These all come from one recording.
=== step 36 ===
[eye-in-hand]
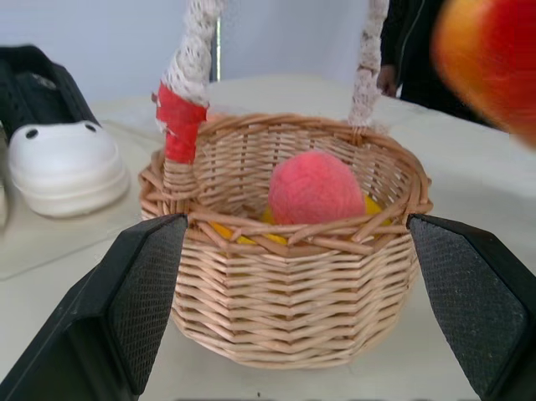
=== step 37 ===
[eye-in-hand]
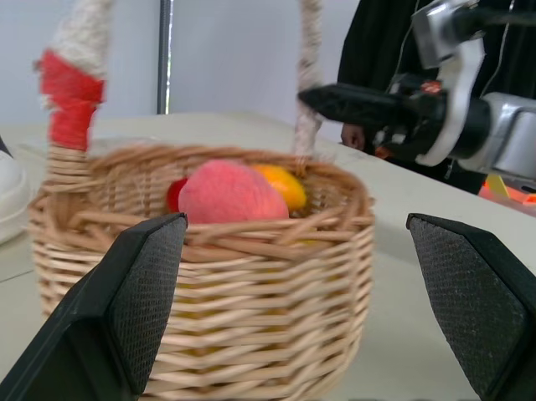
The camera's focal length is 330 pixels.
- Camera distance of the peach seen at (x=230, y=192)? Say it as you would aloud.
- twenty centimetres
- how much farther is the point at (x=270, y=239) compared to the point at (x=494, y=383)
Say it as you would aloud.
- eight centimetres
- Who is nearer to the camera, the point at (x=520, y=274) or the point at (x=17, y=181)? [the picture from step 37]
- the point at (x=520, y=274)
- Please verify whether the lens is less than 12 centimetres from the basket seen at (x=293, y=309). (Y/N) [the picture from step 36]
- N
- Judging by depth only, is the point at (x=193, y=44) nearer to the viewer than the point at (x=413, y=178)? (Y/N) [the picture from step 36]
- Y
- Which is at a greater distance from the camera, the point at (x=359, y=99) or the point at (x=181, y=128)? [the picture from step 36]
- the point at (x=359, y=99)
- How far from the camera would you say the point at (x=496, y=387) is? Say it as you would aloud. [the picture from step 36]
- six centimetres
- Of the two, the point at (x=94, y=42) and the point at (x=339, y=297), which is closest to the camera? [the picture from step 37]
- the point at (x=94, y=42)
